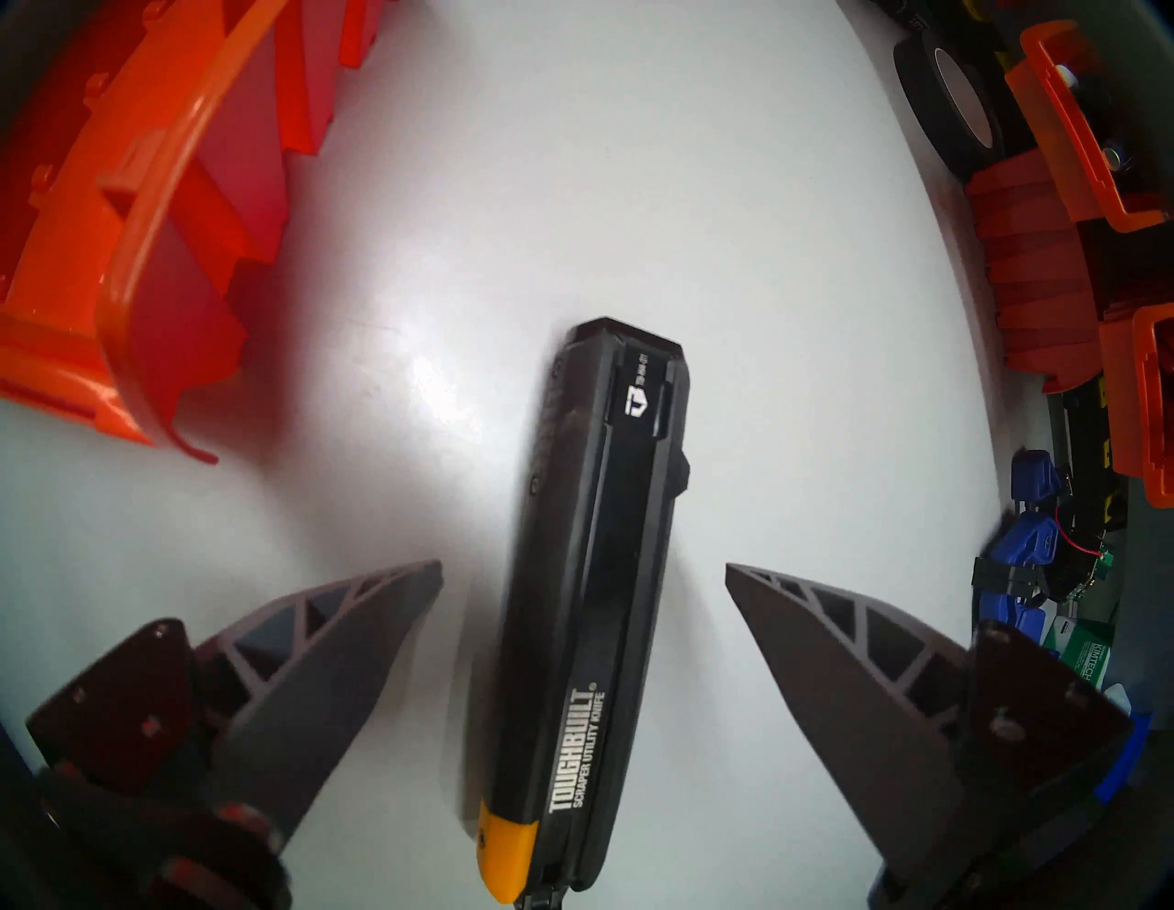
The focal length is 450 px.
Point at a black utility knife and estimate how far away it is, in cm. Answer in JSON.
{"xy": [597, 573], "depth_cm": 10.8}
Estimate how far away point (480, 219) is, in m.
0.121
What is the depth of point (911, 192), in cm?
21.5
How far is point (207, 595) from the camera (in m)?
0.094
